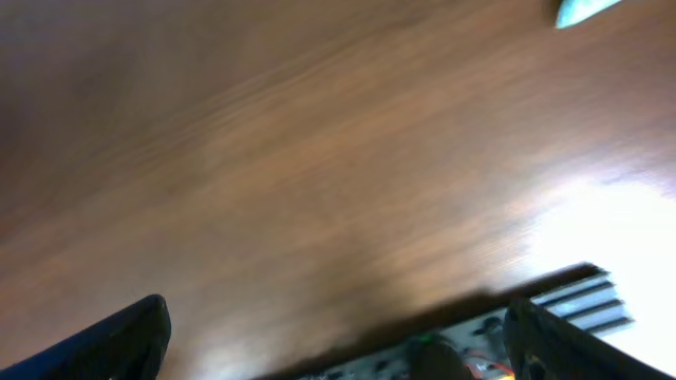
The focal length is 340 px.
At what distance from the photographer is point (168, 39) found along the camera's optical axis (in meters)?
0.434

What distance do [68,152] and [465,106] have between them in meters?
0.526

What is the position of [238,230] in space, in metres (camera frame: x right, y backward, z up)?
(-0.122, -0.433, -0.053)

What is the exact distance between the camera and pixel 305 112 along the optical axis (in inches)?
16.01

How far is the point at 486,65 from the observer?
36.8cm

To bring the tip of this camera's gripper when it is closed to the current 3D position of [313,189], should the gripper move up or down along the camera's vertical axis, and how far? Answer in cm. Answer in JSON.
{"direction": "up", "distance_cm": 3.4}

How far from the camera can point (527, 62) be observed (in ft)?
1.181

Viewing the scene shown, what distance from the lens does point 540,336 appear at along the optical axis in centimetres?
7.9

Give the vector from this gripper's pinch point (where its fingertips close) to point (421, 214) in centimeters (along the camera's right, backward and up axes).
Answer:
(9.9, -29.5, 0.5)

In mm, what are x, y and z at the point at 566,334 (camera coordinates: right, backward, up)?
(49, -72, -31)

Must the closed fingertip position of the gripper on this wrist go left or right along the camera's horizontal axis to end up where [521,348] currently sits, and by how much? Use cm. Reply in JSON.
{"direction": "right", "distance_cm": 4.8}

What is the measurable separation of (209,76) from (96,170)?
21.0cm

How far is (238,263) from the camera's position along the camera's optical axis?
1.430ft

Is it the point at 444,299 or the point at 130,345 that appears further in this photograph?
the point at 444,299

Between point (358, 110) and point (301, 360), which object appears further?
point (301, 360)

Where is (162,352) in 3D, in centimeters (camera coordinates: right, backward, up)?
(-4.7, -9.3, -4.5)

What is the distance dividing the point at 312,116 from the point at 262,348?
300 mm

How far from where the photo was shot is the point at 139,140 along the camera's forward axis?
45.1 cm

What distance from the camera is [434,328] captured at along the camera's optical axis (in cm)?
39.4

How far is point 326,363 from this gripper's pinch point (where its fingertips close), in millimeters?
376

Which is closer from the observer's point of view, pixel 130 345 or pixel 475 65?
pixel 130 345

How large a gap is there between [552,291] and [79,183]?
2.006 ft

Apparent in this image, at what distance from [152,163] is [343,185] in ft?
0.842

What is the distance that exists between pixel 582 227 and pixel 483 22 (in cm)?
24.3

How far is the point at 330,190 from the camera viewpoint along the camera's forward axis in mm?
407
